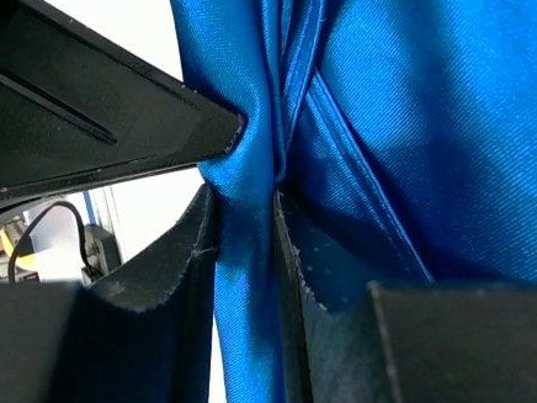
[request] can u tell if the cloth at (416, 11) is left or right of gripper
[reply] Pretty sure it's right.
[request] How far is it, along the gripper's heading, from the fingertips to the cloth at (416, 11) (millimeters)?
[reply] 5 mm more.
